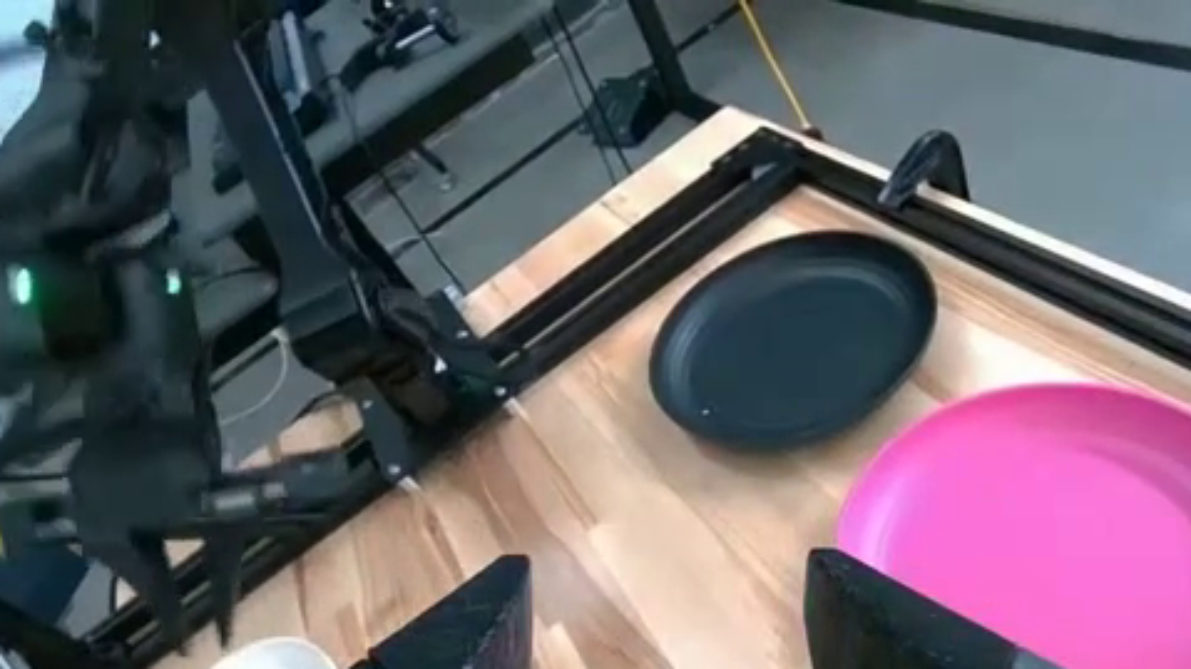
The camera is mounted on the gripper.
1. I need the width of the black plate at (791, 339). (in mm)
197 millimeters.
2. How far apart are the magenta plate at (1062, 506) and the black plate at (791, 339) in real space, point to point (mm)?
215 millimeters.
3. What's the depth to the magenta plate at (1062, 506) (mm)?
415 millimeters.
